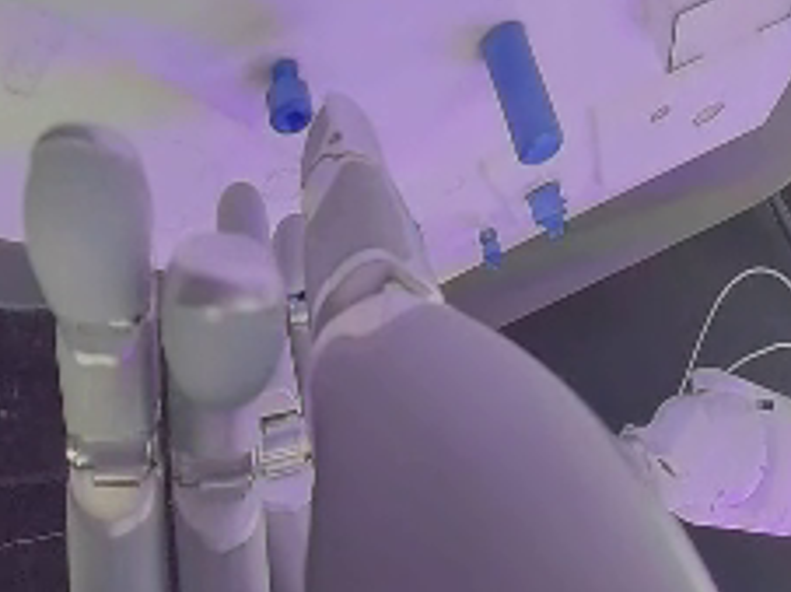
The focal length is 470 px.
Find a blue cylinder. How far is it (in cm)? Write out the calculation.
Pixel: (505, 50)
Opposite edges: (498, 25), (545, 160)
Size in the image = sqrt((545 - 498)^2 + (160 - 25)^2) = 143 px
Real size ≈ 4.2 cm
Depth = focal length * real size / size in the image = 470 * 4.2 / 143 = 13.8 cm
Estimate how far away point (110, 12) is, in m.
0.097
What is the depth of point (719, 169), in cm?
42.3
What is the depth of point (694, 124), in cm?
28.5
